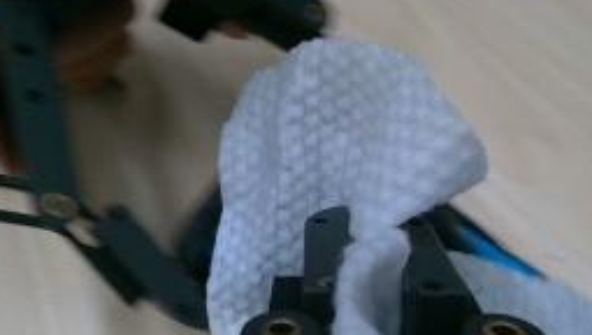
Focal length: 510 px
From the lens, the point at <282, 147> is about 10.1cm away.
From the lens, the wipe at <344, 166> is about 9.9cm away.
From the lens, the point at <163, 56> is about 22.5cm away.
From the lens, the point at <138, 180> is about 18.0cm away.
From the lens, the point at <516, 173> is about 17.0cm away.
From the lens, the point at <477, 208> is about 16.2cm away.
